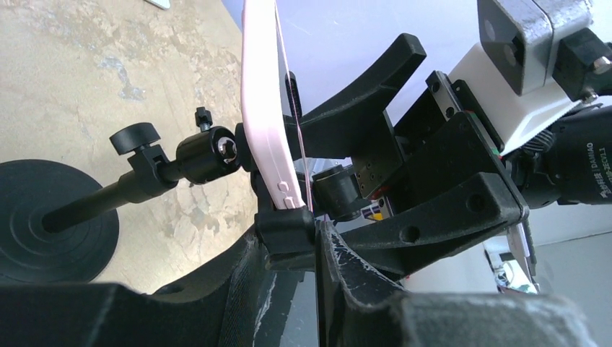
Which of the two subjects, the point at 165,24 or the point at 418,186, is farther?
the point at 165,24

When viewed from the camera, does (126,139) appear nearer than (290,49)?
Yes

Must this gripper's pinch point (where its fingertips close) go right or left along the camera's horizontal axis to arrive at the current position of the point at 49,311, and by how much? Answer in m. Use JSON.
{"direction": "left", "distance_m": 0.019}

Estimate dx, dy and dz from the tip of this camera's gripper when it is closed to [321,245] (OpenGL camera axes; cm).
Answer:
(1.2, 0.0, 3.4)

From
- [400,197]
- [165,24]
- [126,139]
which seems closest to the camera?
[126,139]

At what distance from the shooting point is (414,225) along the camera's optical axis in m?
0.15

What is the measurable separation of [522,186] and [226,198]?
357mm

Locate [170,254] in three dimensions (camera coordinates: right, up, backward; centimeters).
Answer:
(-15.4, -8.5, -34.0)

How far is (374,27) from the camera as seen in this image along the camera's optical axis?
64.2 cm

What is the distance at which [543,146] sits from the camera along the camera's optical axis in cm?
18.6

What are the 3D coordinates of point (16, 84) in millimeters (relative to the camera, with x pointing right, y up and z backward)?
(-257, 81, -269)

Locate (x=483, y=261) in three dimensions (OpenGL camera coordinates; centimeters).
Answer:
(161.4, -78.8, -286.8)

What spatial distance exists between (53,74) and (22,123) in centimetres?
6.4

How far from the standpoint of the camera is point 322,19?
653 mm

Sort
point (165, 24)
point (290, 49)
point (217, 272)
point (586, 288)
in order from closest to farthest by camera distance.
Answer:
point (217, 272) → point (165, 24) → point (290, 49) → point (586, 288)

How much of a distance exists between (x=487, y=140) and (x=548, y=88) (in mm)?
32

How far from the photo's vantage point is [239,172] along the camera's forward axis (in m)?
0.49

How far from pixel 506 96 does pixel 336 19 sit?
1.905 ft

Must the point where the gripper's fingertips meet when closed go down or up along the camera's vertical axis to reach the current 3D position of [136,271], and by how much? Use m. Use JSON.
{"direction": "down", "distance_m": 0.068}

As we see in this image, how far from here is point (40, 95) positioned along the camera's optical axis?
28.2 centimetres

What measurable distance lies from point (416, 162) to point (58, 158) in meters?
0.30

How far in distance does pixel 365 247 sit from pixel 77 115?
1.030 feet

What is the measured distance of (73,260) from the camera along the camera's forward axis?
10.00 inches

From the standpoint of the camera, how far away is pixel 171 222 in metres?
0.35

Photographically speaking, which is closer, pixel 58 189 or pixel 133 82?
pixel 58 189

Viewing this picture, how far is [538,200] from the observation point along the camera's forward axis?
203mm

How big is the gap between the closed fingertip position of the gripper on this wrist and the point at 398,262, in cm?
6.8
